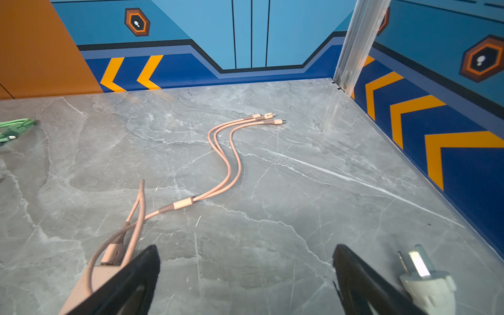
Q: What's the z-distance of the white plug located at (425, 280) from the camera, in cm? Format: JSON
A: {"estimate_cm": 13.3}
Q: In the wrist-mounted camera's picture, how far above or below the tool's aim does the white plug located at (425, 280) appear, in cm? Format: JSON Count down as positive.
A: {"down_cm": 5.1}
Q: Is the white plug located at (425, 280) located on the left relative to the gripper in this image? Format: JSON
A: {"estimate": false}
